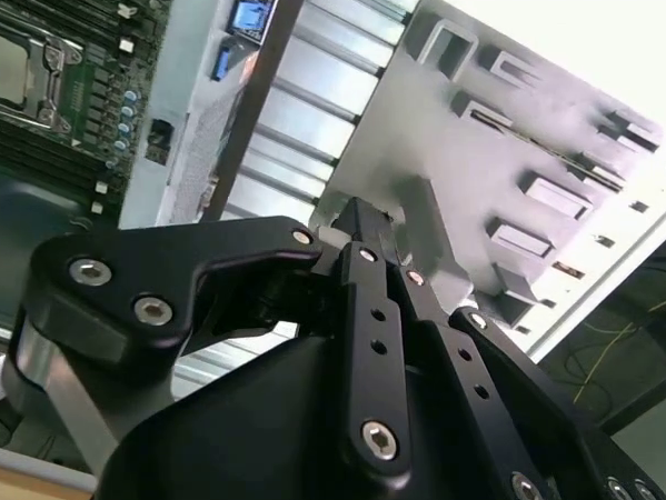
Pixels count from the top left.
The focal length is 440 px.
I'd like to know which is nearer the camera: the surface at (454, 297) or the surface at (326, 362).
surface at (326, 362)
Find the depth of the surface at (645, 363). Give it in inches.
64.3
Find the depth of the surface at (477, 59). Give it in inches.
12.3
Is the surface at (254, 27) or is the surface at (461, 379) the farther one from the camera?
surface at (254, 27)
